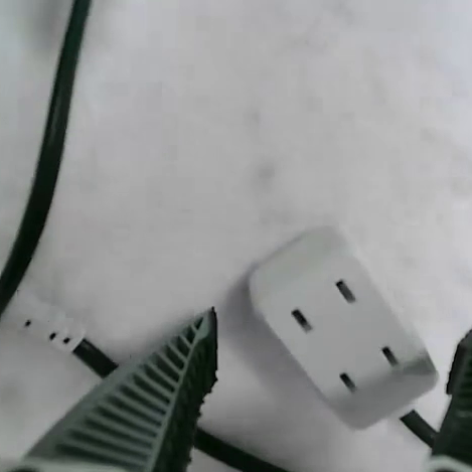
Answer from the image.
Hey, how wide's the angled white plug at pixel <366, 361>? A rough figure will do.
27 millimetres.

